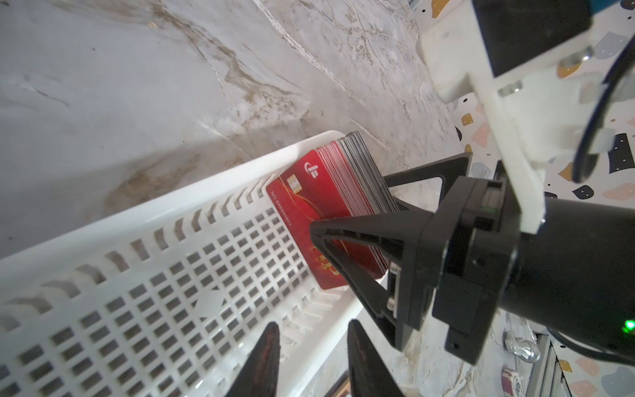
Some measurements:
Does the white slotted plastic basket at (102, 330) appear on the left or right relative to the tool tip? left
